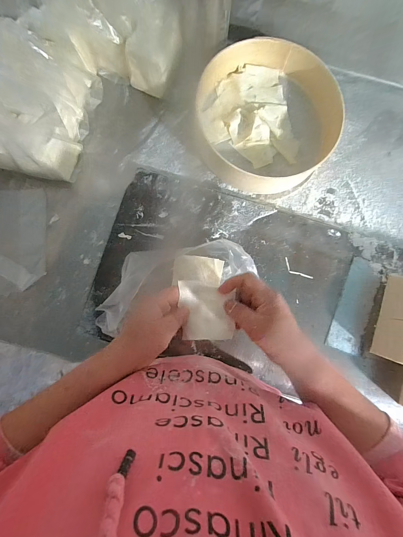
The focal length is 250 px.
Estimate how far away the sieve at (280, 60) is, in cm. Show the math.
Edge pixels: (270, 37), (270, 194)
True span ≈ 33.7 cm
Apparent span = 194 - 37 = 157 px
Distance = focal length × true span / apparent span = 250 × 33.7 / 157 = 53.7 cm
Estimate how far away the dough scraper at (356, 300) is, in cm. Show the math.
Edge pixels: (367, 260), (341, 351)
True span ≈ 19.7 cm
Apparent span = √((367 - 341)² + (351 - 260)²) = 95 px
Distance = focal length × true span / apparent span = 250 × 19.7 / 95 = 51.8 cm
